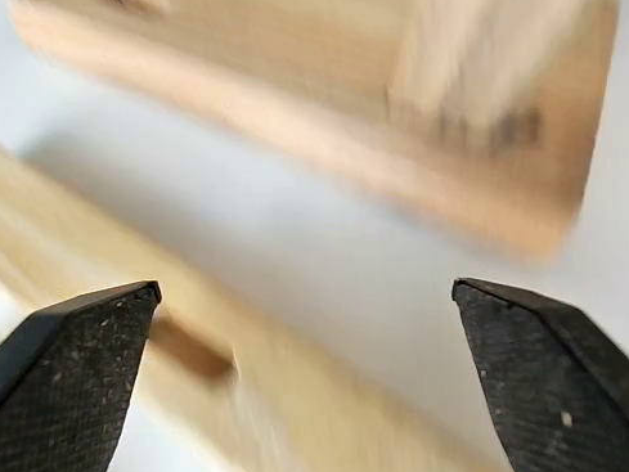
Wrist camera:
Question: What's the range from the camera to the leg at (259, 408)?
A: 10.5 centimeters B: 4.8 centimeters
Answer: A

Question: Compute the depth of the surface at (503, 443) in camera coordinates.
A: 7.7 centimeters B: 4.4 centimeters C: 13.4 centimeters
Answer: A

Question: Which has the larger depth value, the surface at (336, 91) or the surface at (109, 4)?
A: the surface at (109, 4) B: the surface at (336, 91)
Answer: A

Question: The surface at (387, 190) or the surface at (0, 356): which one is farther away from the camera?
A: the surface at (0, 356) B: the surface at (387, 190)
Answer: B

